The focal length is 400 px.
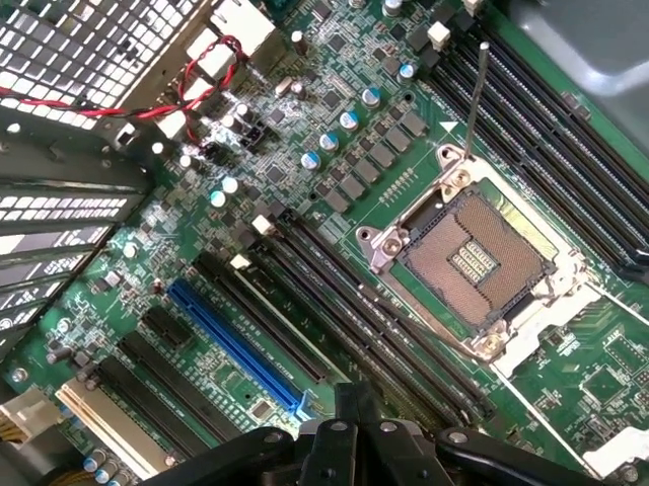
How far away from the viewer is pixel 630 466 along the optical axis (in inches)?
7.99

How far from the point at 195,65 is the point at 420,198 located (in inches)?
4.67

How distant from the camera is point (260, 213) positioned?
0.653ft

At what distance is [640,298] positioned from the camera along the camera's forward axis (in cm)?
19.3

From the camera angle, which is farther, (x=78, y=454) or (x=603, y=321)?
(x=78, y=454)

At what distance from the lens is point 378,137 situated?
0.639 feet

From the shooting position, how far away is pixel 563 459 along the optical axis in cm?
20.4

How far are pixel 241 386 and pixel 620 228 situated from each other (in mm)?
204

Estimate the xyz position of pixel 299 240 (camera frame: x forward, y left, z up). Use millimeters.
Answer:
(204, 12, 4)

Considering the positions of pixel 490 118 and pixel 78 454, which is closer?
pixel 490 118

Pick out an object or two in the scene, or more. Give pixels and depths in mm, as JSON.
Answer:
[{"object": "bare CPU socket", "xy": [486, 253], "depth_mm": 197}]

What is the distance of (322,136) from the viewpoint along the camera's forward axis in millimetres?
189

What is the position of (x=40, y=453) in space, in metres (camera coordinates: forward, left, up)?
(0.217, 0.156, -0.113)

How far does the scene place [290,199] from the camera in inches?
7.99

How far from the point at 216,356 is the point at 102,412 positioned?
6.6 centimetres

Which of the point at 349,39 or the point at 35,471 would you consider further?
the point at 35,471

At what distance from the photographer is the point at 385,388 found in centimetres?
20.4

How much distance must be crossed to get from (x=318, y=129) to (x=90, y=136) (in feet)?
0.336
